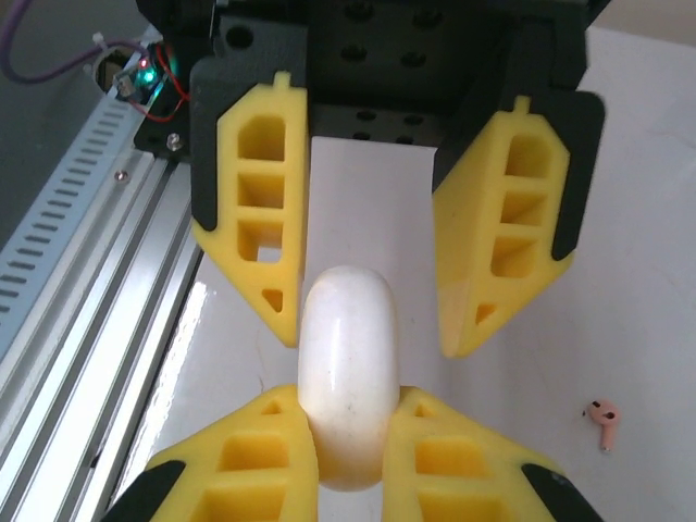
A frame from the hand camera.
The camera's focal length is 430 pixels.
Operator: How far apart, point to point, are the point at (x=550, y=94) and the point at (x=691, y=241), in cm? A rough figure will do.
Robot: Around 38 centimetres.
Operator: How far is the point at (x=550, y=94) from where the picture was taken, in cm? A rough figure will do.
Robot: Around 10 centimetres.
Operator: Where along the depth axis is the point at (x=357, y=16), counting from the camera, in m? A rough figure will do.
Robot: That's 0.10 metres.
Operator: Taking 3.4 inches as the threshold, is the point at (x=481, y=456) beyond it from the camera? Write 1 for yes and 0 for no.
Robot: 0
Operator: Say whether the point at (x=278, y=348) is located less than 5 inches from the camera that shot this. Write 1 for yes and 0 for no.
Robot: 0
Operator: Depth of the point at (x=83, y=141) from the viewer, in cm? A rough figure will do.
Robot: Roughly 35 centimetres.
